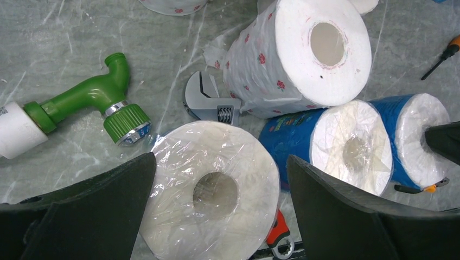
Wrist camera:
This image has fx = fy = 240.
to line up with the gripper, the green pipe fitting at [98, 93] should go in the frame to the right.
With respect to the green pipe fitting at [98, 93], the plastic-wrapped roll at [413, 112] is positioned to the right in the frame.
